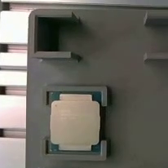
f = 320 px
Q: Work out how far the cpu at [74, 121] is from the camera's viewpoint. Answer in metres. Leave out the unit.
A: 0.289
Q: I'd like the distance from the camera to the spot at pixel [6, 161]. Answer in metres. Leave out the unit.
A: 0.322
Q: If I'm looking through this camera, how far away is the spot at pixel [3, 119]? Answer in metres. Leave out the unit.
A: 0.320
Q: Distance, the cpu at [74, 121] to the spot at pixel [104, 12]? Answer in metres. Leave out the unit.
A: 0.103
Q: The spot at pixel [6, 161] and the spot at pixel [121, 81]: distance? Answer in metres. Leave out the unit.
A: 0.132
